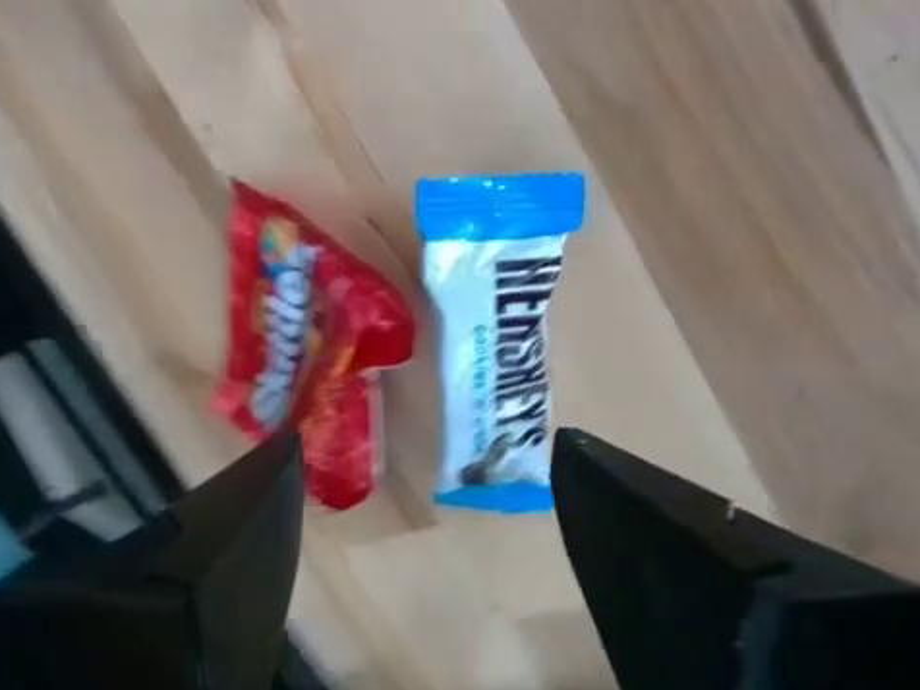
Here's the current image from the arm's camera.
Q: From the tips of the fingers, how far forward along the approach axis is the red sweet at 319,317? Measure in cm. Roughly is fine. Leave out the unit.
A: 6
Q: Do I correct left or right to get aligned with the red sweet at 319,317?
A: left
